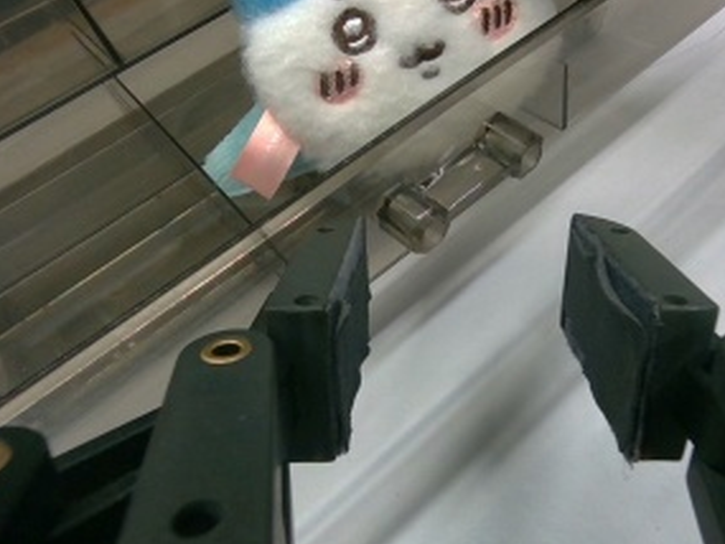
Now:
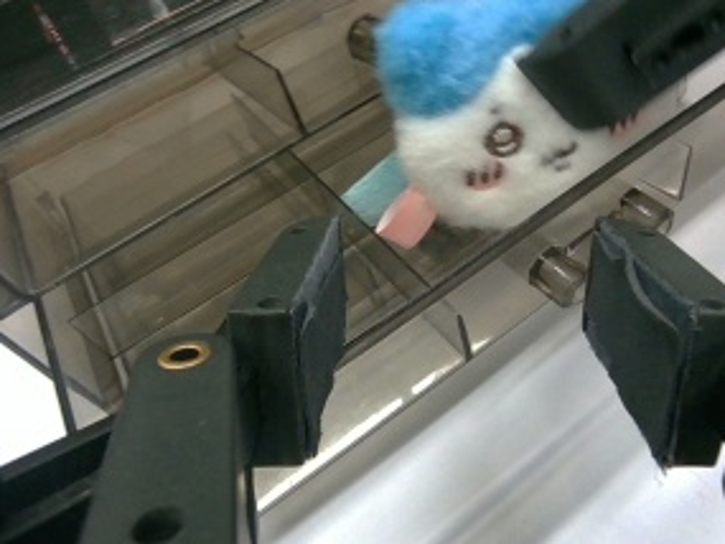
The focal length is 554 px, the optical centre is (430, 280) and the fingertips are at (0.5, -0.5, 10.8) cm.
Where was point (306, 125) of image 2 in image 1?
[117, 55]
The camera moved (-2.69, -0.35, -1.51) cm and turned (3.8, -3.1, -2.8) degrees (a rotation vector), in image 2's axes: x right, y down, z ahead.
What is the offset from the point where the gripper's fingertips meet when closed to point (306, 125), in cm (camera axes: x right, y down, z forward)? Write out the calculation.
Same point in image 1: (117, 55)
Lens distortion: small
Corrected for the turn = (117, 55) rotated by (-3.8, 3.1, 2.8) degrees = (172, 89)
Parallax in x = 172 - 306 = -134 px
Pixels from centre = 172 - 430 = -258 px
Depth = (focal length · move right - pixels from centre · move ahead) / parallax = (554 · (-2.69) - (-258) · (-1.51)) / (-134) = (-1490.26 - 389.58) / (-134) = -1879.84 / (-134) = 14.0 cm
Right of the camera = (x - centre x) · depth / focal length = (306 - 430) · 14.0 / 554 = -3.1 cm
Down from the camera = (y - centre y) · depth / focal length = (125 - 280) · 14.0 / 554 = -3.9 cm
From the fingertips = (right, down, depth) - fingertips = (-3.1, -3.9, 14.0) - (0.5, -0.5, 10.8) = (-3.6, -3.4, 3.2) cm
If I closed now, would that point be between the fingertips? no
